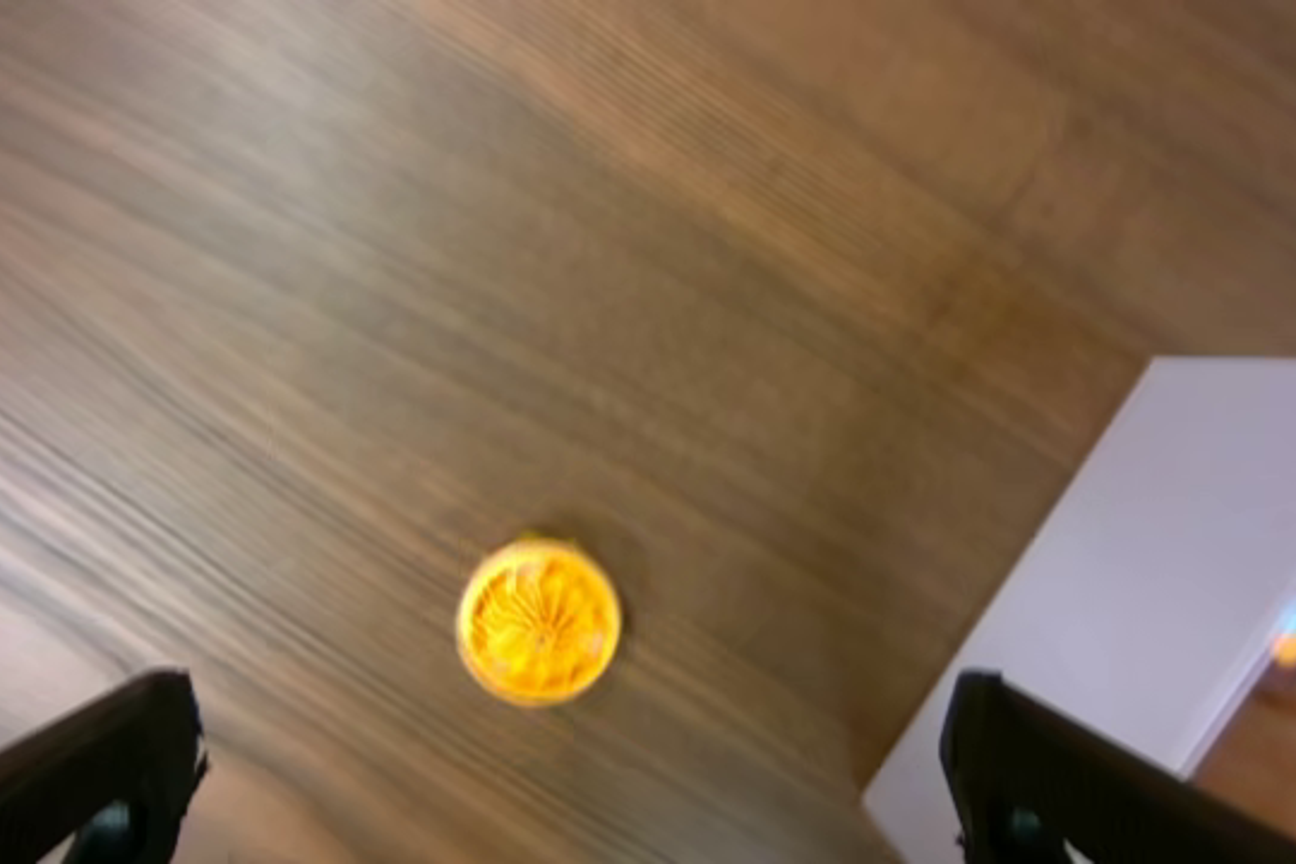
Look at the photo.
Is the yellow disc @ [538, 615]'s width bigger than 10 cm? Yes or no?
no

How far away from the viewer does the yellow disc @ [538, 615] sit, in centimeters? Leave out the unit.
24.6

